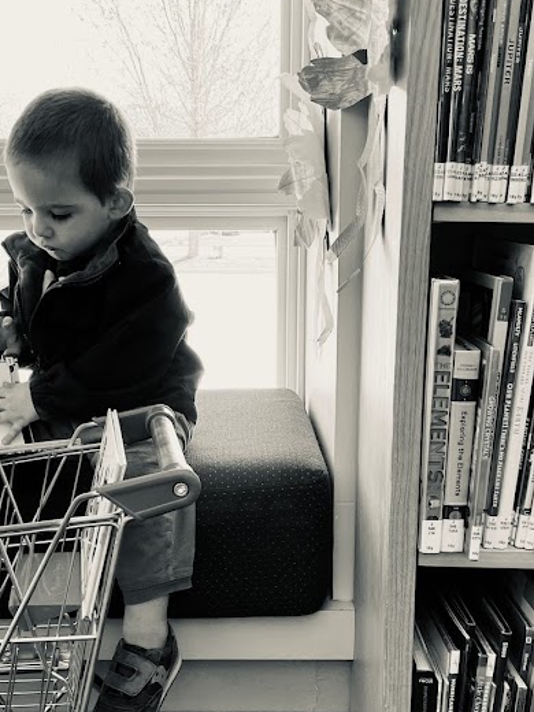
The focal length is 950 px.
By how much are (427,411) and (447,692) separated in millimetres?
406

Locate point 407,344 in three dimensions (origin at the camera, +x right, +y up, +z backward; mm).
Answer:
(181, 15, -1230)

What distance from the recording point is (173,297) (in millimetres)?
1624

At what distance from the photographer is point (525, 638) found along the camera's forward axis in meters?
1.35

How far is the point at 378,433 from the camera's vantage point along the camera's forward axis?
1.37m

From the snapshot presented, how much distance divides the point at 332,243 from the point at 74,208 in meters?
0.43

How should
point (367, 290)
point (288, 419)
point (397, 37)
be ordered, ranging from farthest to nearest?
point (288, 419) > point (367, 290) > point (397, 37)

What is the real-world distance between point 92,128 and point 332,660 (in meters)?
1.00

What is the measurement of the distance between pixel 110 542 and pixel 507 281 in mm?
604

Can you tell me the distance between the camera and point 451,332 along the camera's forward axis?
1237mm

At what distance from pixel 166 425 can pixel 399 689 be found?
1.61 feet

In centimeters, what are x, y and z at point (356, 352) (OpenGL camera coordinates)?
(15, 1, -155)

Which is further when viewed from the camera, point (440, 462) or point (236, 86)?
point (236, 86)

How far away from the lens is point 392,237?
1.26 metres

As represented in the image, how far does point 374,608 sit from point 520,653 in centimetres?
21

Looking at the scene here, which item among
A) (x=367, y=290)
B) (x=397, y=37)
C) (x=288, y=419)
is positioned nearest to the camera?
(x=397, y=37)

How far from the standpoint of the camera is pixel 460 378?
125 centimetres

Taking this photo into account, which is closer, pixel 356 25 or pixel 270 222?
pixel 356 25

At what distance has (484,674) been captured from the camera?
1322 millimetres

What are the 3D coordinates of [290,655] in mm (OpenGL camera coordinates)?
(40, -507, -1599)

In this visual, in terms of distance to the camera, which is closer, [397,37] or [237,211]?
[397,37]

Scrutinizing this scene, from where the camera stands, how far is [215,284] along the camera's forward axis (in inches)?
82.9

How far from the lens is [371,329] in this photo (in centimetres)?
143
